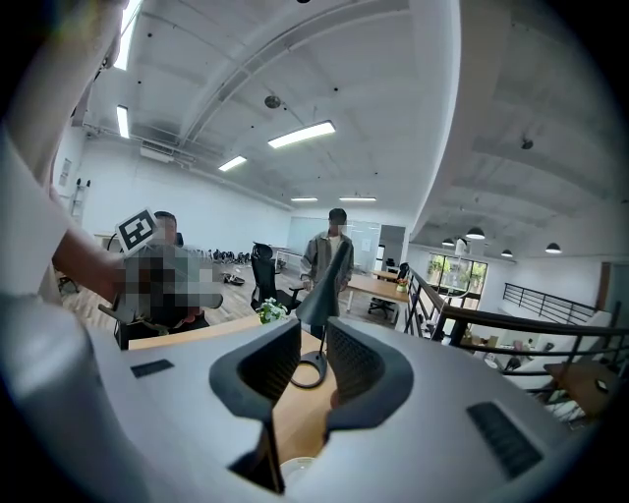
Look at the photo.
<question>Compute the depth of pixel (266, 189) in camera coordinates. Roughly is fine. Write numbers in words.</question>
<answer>Five hundred seventy-three centimetres</answer>
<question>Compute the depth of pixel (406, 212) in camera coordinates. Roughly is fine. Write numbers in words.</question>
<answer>Four hundred seventy-four centimetres</answer>
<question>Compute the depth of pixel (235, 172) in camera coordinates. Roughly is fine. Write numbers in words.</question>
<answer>Four hundred fifty-six centimetres</answer>
